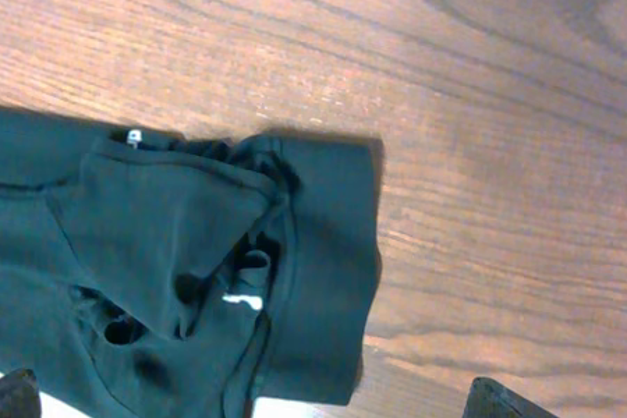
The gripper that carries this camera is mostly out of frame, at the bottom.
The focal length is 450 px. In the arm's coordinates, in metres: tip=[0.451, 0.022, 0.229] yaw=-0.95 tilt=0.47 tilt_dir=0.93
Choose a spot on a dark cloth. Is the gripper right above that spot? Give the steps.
Dark cloth: at (75, 252)
Where the gripper would land: (303, 303)
Error right in the image ≈ -0.161 m
Error up in the image ≈ 0.034 m
Image right, in the arm's axes = (cos(yaw), sin(yaw)) = (cos(-0.95), sin(-0.95)) = (0.582, -0.813)
Image up, in the arm's axes = (-sin(yaw), cos(yaw)) = (0.813, 0.582)
Move = error right × image right + error up × image up = -0.161 × (0.582, -0.813) + 0.034 × (0.813, 0.582) = (-0.066, 0.151) m
Goal = tip + move = (0.451, 0.022) + (-0.066, 0.151) = (0.385, 0.173) m
Length of the move = √((-0.066)² + 0.151²) = 0.165 m
Lined up (within 0.02 m)? 0.165 ≥ 0.02, so no
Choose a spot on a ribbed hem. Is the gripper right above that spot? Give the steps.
Ribbed hem: at (326, 284)
Where the gripper would land: (303, 303)
Error right in the image ≈ 0.015 m
Error up in the image ≈ 0.013 m
Image right, in the arm's axes = (cos(yaw), sin(yaw)) = (cos(-0.95), sin(-0.95)) = (0.582, -0.813)
Image up, in the arm's axes = (-sin(yaw), cos(yaw)) = (0.813, 0.582)
Move = error right × image right + error up × image up = 0.015 × (0.582, -0.813) + 0.013 × (0.813, 0.582) = (0.019, -0.005) m
Goal = tip + move = (0.451, 0.022) + (0.019, -0.005) = (0.470, 0.017) m
Length of the move = √(0.019² + (-0.005)²) = 0.01965 m
Lined up (within 0.02 m)? 0.01965 < 0.02, so yes
